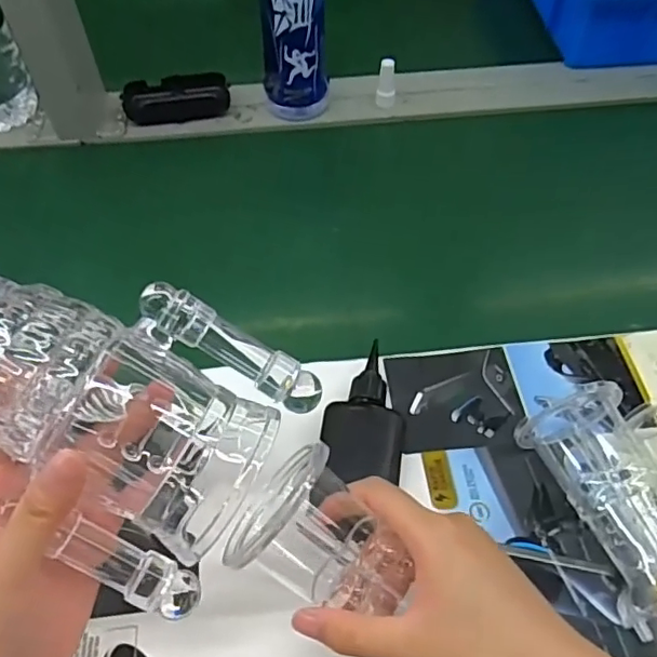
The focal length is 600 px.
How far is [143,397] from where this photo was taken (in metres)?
0.32

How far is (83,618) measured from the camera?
280 mm

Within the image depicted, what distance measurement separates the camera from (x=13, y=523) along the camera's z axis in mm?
237

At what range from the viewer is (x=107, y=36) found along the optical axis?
0.91 m

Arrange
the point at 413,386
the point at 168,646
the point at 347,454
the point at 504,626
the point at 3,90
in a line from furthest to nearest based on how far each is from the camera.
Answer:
the point at 3,90 > the point at 413,386 > the point at 347,454 > the point at 168,646 > the point at 504,626

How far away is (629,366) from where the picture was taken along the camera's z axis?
0.46 m

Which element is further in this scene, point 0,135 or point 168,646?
point 0,135

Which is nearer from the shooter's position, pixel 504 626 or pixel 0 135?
pixel 504 626

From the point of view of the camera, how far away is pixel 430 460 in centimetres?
41.4

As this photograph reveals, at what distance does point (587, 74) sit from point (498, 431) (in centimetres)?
47.9

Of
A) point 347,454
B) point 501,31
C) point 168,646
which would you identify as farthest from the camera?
point 501,31

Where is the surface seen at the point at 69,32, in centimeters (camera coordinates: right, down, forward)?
(-24.3, -27.7, 56.6)

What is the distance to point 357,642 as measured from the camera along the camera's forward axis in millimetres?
270

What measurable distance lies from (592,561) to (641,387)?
143 millimetres

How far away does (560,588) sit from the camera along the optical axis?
37.1cm

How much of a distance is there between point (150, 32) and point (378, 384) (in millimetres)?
761

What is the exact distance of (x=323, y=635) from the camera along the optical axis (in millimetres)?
278

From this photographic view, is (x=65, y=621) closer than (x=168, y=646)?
Yes

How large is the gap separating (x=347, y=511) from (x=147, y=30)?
0.87m

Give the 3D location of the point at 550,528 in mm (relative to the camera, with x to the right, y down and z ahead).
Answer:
(143, 129, 391)

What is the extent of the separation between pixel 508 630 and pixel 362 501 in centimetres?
8.8

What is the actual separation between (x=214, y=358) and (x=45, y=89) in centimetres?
41.3

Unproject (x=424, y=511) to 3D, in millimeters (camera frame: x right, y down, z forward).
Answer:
(47, 90, 296)
